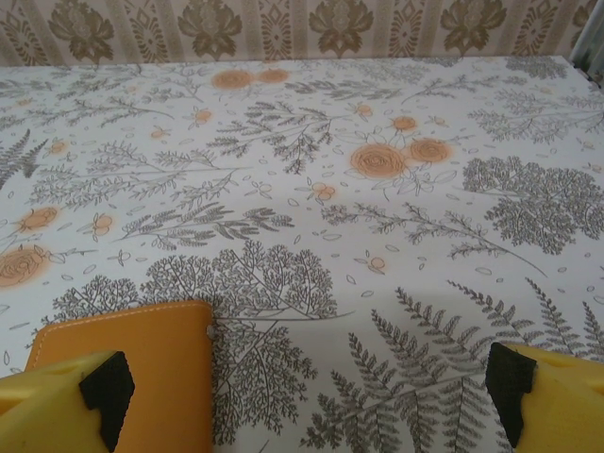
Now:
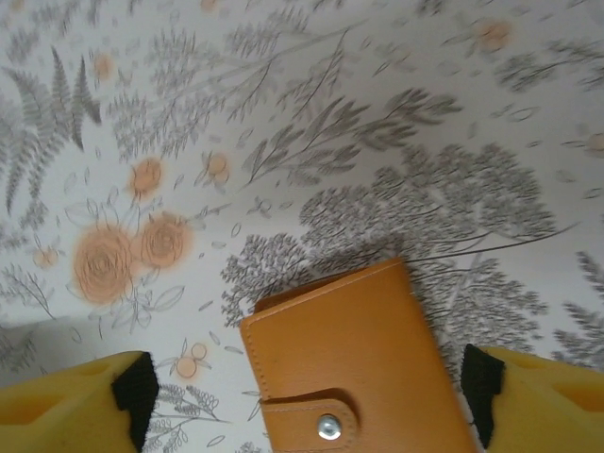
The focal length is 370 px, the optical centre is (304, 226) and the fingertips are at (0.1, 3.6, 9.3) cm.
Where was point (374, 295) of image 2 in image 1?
[174, 323]
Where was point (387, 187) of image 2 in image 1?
[224, 262]
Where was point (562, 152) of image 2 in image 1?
[351, 264]
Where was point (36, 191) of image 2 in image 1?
out of view
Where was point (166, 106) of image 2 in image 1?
[88, 179]
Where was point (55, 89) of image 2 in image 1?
[8, 151]
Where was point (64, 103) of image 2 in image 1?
[9, 161]
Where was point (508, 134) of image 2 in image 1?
[319, 246]
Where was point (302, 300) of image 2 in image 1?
[110, 316]
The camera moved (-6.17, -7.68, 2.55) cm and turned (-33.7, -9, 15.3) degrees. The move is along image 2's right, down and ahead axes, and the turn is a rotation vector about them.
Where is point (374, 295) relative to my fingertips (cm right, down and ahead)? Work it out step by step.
Same point in image 1: (174, 323)
Lens distortion: small
With the camera's turn undone = (174, 323) rotated by (33.7, 9, -15.3) degrees = (237, 124)
Parallax in y = 124 − 295 = -171 px
Pixels from centre = 124 − 226 = -102 px
Depth = (focal length × move down − pixels from centre × move ahead) / parallax = (370 × (-7.68) − (-102) × 2.55) / (-171) = (-2841.6 − (-260.1)) / (-171) = -2581.5 / (-171) = 15.1 cm
Right of the camera = (x − centre x) × depth / focal length = (374 − 304) × 15.1 / 370 = 2.9 cm
Down from the camera = (y − centre y) × depth / focal length = (295 − 226) × 15.1 / 370 = 2.8 cm
Offset = (right, down, depth) − fingertips = (2.9, 2.8, 15.1) − (0.1, 3.6, 9.3) = (2.8, -0.8, 5.8) cm
Would the fingertips close on that exact spot? no
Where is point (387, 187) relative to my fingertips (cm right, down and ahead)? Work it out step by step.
Same point in image 1: (224, 262)
Lens distortion: small
With the camera's turn undone = (224, 262) rotated by (33.7, 9, -15.3) degrees = (261, 47)
Parallax in y = 47 − 187 = -140 px
Pixels from centre = 47 − 226 = -179 px
Depth = (focal length × move down − pixels from centre × move ahead) / parallax = (370 × (-7.68) − (-179) × 2.55) / (-140) = (-2841.6 − (-456.45)) / (-140) = -2385.15 / (-140) = 17.0 cm
Right of the camera = (x − centre x) × depth / focal length = (387 − 304) × 17.0 / 370 = 3.8 cm
Down from the camera = (y − centre y) × depth / focal length = (187 − 226) × 17.0 / 370 = -1.8 cm
Offset = (right, down, depth) − fingertips = (3.8, -1.8, 17.0) − (0.1, 3.6, 9.3) = (3.7, -5.4, 7.7) cm
Would the fingertips close on that exact spot? no
